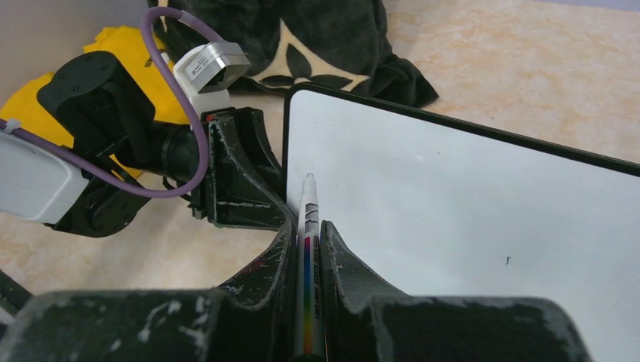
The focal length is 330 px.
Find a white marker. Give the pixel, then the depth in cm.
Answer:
[309,211], 15.7 cm

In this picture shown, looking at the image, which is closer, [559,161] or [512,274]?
[559,161]

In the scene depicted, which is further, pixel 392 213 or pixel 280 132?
pixel 280 132

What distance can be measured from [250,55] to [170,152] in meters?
0.18

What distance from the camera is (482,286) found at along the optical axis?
24.1 cm

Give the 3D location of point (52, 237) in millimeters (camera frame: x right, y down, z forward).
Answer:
(-388, 79, 467)

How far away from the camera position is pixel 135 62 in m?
0.53

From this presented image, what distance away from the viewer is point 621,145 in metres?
0.38

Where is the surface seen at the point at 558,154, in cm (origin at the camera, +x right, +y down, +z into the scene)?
(13.7, -1.6, 18.5)

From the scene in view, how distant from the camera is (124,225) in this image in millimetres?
323

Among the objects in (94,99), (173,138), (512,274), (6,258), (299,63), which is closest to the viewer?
(512,274)

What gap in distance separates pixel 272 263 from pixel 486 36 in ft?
1.77

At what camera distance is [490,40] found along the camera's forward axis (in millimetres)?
485

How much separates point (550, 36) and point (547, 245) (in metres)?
0.41

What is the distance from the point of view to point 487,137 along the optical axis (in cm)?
20.0

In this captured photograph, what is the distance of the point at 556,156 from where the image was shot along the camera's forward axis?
186 millimetres

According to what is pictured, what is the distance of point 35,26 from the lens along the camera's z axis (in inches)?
20.22

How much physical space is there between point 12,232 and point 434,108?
0.65 metres
